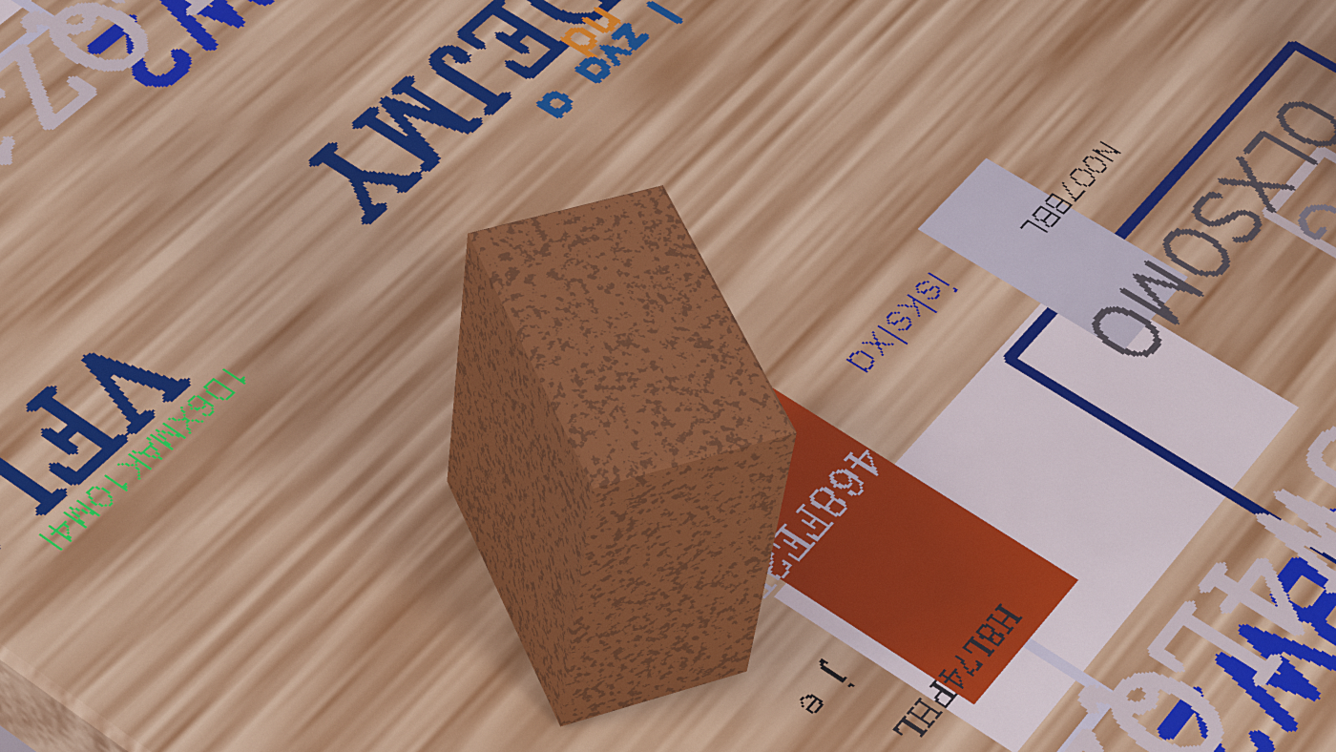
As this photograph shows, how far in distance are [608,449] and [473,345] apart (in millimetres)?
58

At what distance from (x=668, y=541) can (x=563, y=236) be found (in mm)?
64

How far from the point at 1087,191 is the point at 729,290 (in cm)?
9.2

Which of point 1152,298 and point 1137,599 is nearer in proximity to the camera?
point 1137,599

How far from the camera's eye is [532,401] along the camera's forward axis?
66.8 cm

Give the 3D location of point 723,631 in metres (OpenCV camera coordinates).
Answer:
(0.011, 0.051, 0.703)

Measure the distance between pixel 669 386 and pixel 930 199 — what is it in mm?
166

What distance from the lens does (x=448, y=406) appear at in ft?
2.48

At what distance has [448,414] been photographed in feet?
2.48

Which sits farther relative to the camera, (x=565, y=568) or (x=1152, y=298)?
(x=1152, y=298)

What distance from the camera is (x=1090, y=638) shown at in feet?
2.41

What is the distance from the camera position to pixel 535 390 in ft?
2.18

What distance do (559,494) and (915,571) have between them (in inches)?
4.20

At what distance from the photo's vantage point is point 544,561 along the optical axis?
687 millimetres

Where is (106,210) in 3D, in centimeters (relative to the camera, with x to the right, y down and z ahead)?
(-12.6, -3.7, 78.2)

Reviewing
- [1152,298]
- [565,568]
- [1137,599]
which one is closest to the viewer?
[565,568]

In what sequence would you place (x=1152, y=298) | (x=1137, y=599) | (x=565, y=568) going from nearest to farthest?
(x=565, y=568) → (x=1137, y=599) → (x=1152, y=298)

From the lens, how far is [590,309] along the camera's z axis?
2.200 ft

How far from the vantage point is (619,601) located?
0.68 meters

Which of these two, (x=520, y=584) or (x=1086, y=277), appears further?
(x=1086, y=277)

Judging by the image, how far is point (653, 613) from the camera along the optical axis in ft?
2.25

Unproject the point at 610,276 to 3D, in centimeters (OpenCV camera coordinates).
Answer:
(-1.1, -1.9, 67.6)

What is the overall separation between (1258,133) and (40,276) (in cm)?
28.8
